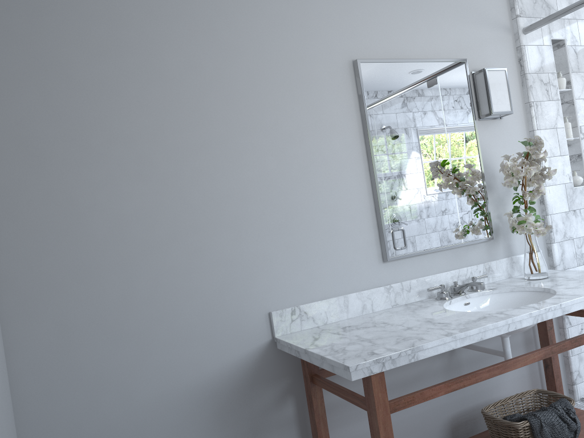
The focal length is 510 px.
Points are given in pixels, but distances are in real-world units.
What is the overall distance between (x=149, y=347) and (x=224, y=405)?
40 centimetres

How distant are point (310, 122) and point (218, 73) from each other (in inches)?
18.4

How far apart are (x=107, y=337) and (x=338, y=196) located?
1156mm

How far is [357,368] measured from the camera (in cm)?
161

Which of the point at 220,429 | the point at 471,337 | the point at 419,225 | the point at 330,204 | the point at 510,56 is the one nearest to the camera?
the point at 471,337

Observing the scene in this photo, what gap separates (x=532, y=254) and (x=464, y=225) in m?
0.37

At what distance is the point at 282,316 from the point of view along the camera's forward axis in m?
2.18

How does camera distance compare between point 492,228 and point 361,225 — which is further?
point 492,228

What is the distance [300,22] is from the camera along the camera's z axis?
233 cm

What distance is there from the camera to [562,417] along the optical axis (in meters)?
2.17

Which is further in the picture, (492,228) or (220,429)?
(492,228)

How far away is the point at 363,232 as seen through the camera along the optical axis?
7.87 ft

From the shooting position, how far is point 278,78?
7.44 feet

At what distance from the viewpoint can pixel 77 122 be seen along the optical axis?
6.28 feet

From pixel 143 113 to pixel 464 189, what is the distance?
1635mm

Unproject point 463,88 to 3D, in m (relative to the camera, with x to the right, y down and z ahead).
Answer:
(0.91, -0.69, 2.68)

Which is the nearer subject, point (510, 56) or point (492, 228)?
point (492, 228)

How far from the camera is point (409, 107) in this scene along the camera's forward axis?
2.52 metres

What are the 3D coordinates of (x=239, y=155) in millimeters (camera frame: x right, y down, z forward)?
(-226, -270, 2169)

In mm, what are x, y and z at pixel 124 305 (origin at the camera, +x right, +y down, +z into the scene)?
(-642, 331, 1940)

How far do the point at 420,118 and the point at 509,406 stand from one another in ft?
4.81

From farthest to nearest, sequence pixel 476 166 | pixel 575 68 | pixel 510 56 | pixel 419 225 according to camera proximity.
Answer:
pixel 575 68, pixel 510 56, pixel 476 166, pixel 419 225

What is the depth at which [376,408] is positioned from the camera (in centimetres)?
167
